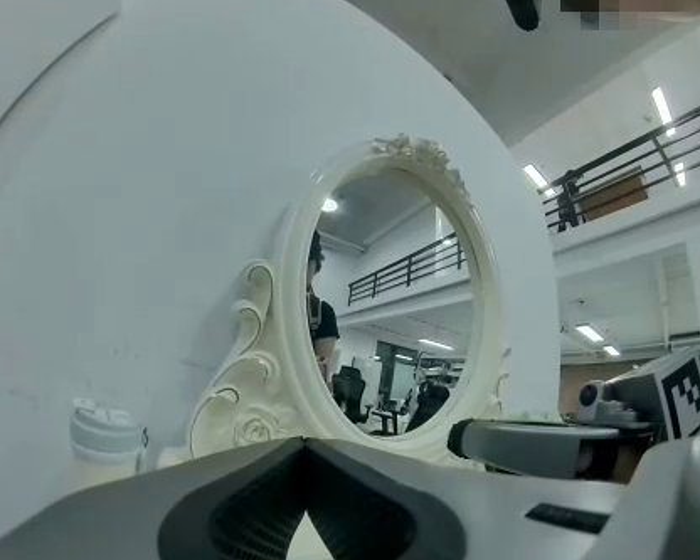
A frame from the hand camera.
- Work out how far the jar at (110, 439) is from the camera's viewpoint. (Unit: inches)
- 6.3 in
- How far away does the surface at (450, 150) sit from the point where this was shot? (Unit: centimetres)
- 81.7 cm
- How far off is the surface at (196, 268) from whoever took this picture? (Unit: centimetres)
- 35.7 cm
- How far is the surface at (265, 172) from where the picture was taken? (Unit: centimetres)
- 46.0 cm
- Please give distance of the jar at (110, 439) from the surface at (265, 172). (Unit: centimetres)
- 48.9 cm
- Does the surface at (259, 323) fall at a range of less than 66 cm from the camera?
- yep
